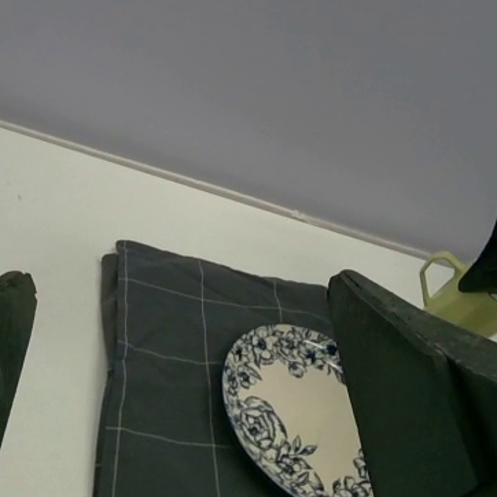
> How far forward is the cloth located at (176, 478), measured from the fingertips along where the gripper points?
1.3 in.
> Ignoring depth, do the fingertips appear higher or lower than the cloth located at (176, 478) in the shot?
Higher.
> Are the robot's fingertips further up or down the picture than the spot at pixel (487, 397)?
Up.
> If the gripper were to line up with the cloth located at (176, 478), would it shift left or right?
Left.
